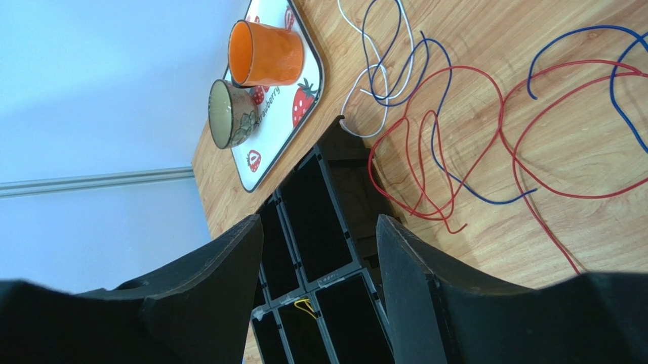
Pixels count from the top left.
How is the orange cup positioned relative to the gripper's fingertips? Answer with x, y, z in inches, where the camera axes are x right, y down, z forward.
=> [-2.8, -7.7, 11.5]
